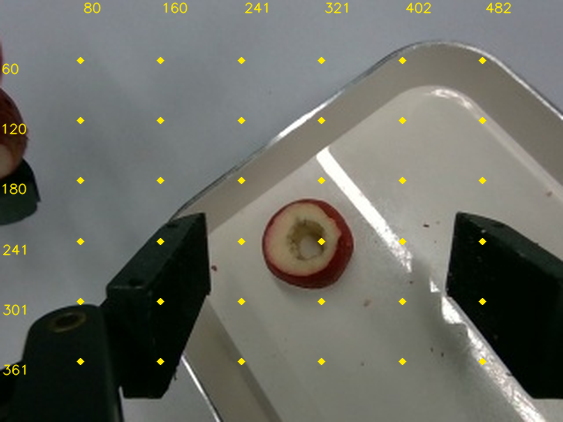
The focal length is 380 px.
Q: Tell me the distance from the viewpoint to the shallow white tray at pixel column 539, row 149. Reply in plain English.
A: The shallow white tray at pixel column 539, row 149 sits about 13.4 cm away.
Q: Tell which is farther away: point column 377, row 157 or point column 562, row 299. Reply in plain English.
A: Point column 377, row 157 is farther.
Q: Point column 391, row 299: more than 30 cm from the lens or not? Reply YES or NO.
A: NO
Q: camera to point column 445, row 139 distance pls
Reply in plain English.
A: It's roughly 14.6 cm from the lens.
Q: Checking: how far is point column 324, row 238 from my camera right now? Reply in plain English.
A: 12.7 cm from the camera.
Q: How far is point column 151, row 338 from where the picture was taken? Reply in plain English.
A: That's 6.5 cm.
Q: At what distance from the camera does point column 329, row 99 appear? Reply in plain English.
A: It's 14.2 cm away.
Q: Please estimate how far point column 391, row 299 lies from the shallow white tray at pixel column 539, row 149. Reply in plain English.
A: It comes to 7.6 cm.
